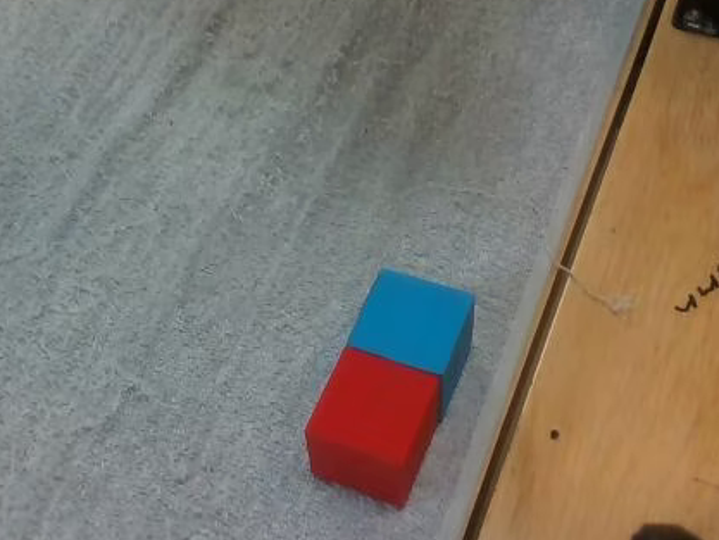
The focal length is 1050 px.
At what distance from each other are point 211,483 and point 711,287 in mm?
219

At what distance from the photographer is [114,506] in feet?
1.299

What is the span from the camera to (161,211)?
1.576 feet

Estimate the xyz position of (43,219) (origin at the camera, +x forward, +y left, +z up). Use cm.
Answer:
(47.8, 14.5, 2.3)

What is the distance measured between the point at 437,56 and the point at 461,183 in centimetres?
8.5

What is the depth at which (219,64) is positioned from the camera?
53.5 cm

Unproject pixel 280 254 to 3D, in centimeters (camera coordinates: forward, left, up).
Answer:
(46.4, 3.5, 0.7)

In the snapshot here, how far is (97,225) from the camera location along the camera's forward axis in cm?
47.6

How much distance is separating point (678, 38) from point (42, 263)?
0.325 meters

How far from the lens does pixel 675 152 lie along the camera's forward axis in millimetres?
488

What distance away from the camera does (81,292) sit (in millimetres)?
454

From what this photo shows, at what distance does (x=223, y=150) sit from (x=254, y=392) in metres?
0.133

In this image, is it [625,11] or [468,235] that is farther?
[625,11]

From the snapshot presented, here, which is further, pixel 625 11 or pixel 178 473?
pixel 625 11

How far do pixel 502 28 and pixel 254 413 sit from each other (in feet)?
0.815

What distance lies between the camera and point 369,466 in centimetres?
36.0

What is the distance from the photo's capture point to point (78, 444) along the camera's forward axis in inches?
16.20

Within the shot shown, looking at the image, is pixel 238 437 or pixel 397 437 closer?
pixel 397 437

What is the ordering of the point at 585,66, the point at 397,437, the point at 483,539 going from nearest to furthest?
1. the point at 397,437
2. the point at 483,539
3. the point at 585,66

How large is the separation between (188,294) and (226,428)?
0.069 metres

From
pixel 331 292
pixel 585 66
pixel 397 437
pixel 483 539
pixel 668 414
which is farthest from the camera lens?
pixel 585 66

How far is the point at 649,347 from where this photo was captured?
16.76 inches

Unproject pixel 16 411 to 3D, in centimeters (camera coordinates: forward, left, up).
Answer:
(42.0, 13.9, -5.7)
